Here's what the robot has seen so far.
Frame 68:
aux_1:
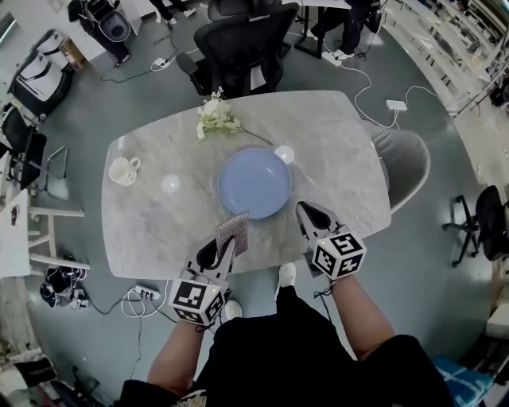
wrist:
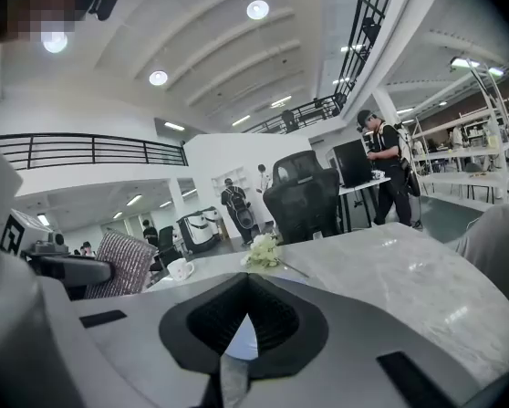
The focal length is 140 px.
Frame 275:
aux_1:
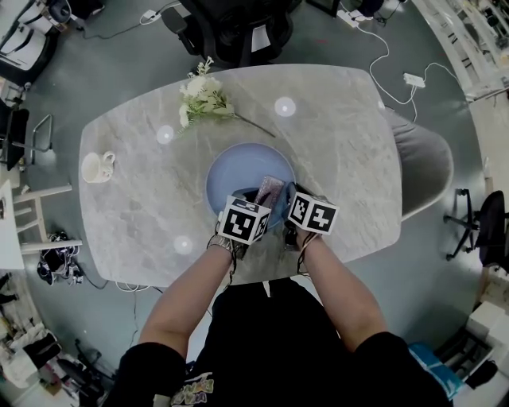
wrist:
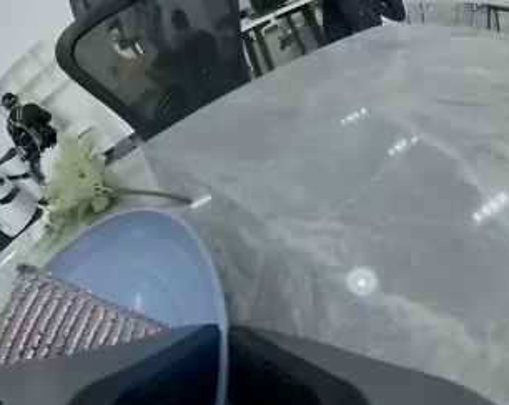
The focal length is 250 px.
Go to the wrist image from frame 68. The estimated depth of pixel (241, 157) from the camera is 3.89 metres.
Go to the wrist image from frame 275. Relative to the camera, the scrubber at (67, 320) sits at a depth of 0.08 metres.
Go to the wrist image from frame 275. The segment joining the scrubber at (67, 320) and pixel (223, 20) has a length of 0.79 metres.
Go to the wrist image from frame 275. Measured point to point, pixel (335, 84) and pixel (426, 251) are 0.23 metres apart.
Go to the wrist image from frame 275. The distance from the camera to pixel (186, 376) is 0.08 metres.
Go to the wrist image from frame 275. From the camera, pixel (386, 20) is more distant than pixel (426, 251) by 1.14 metres.
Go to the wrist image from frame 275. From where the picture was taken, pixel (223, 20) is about 0.63 metres away.
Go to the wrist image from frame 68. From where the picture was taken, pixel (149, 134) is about 3.38 metres away.
